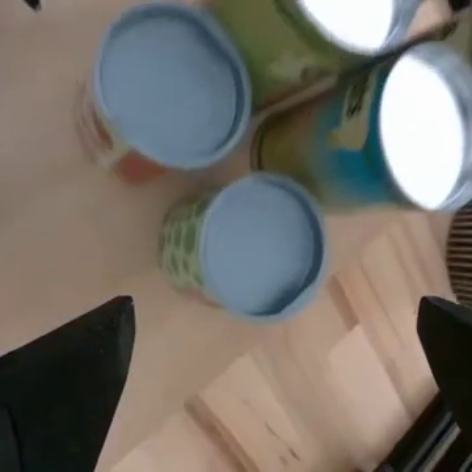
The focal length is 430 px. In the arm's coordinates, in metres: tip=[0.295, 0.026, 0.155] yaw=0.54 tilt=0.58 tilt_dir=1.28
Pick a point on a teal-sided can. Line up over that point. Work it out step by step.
Teal-sided can: at (384, 143)
Spot straight below the gripper: (182, 284)
Offset right in the picture ≈ 0.060 m
Offset up in the picture ≈ 0.055 m
Picture right, in the arm's axes = (cos(yaw), sin(yaw)) = (cos(0.54), sin(0.54)) = (0.858, 0.514)
Picture up, in the arm's axes = (-sin(yaw), cos(yaw)) = (-0.514, 0.858)
Move = offset right * picture right + offset up * picture up = 0.060 * (0.858, 0.514) + 0.055 * (-0.514, 0.858) = (0.023, 0.078) m
Goal = tip + move = (0.295, 0.026) + (0.023, 0.078) = (0.318, 0.104) m
Distance to move = sqrt(0.023^2 + 0.078^2) = 0.081 m
Lined up to begin with (within 0.02 m)? 0.081 >= 0.02, so no
